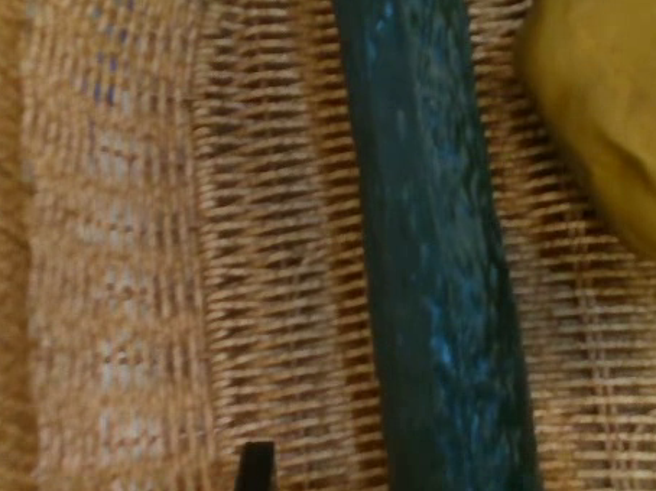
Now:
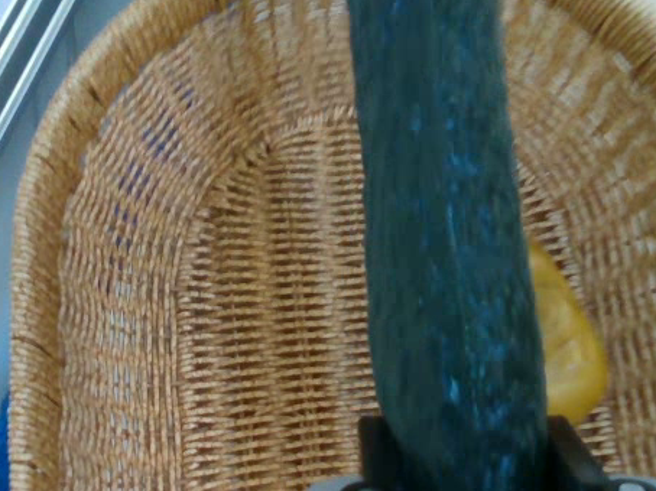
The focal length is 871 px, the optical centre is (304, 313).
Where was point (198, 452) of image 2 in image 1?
[227, 316]
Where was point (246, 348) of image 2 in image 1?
[287, 174]
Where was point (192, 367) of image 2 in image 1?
[215, 202]
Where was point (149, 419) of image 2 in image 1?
[159, 273]
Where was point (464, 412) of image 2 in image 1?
moved
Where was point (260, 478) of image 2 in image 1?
[311, 348]
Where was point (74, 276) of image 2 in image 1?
[45, 72]
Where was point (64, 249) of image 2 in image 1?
[28, 30]
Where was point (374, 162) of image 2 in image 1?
moved
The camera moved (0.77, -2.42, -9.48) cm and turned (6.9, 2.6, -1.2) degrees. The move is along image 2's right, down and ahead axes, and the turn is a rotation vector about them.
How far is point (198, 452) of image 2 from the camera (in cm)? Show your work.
Match in image 1: (227, 316)
Lens distortion: small
Without the rotation = (227, 316) rotated by (-6.9, -2.6, 1.2) degrees = (185, 420)
Parallax in y = 420 − 452 = -32 px
Pixels from centre = 420 − 313 = 107 px
Depth = (focal length × move down − pixels from centre × move ahead) ÷ parallax = (871 × (-2.42) − 107 × (-9.48)) ÷ (-32) = (-2107.82 − (-1014.36)) ÷ (-32) = -1093.46 ÷ (-32) = 34.2 cm
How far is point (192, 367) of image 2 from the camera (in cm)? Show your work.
Match in image 1: (215, 202)
Lens distortion: small
Without the rotation = (215, 202) rotated by (-6.9, -2.6, 1.2) degrees = (177, 305)
Parallax in y = 305 − 367 = -62 px
Pixels from centre = 305 − 313 = -8 px
Depth = (focal length × move down − pixels from centre × move ahead) ÷ parallax = (871 × (-2.42) − (-8) × (-9.48)) ÷ (-62) = (-2107.82 − 75.84) ÷ (-62) = -2183.66 ÷ (-62) = 35.2 cm
